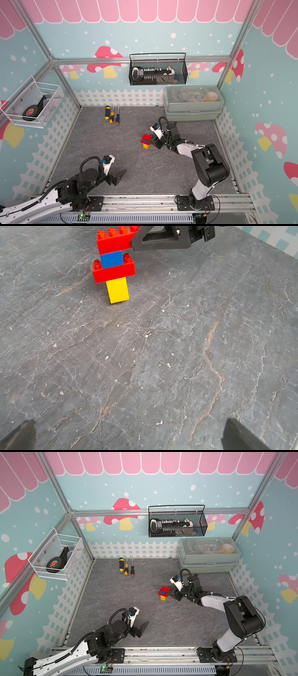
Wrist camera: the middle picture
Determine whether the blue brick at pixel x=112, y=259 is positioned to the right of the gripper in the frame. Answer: no
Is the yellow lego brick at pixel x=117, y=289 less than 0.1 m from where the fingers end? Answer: no
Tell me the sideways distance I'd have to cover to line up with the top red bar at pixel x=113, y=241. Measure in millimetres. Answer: Close to 20 mm left.
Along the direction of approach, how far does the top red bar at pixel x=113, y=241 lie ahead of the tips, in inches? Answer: 8.9 in from the fingertips.
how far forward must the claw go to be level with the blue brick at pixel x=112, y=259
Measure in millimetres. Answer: It's 235 mm.
